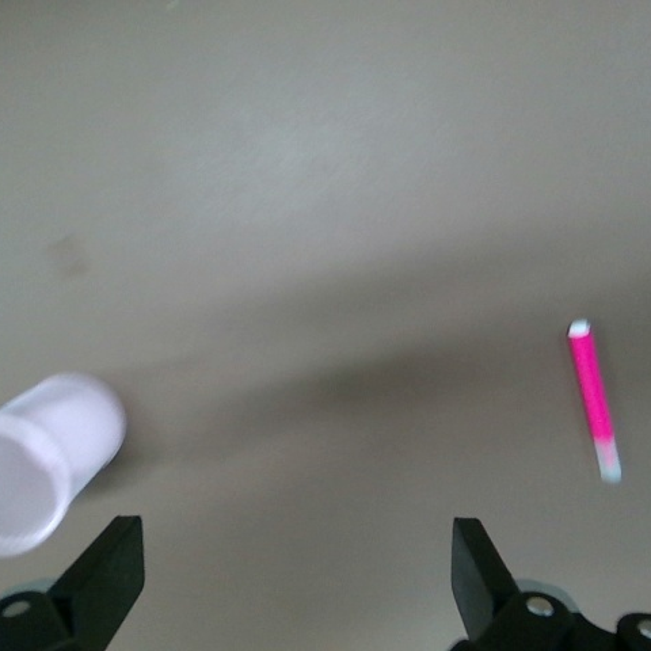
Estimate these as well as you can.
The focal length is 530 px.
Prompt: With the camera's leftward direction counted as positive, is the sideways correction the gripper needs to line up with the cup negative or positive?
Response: Positive.

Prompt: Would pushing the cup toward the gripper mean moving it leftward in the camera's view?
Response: No.

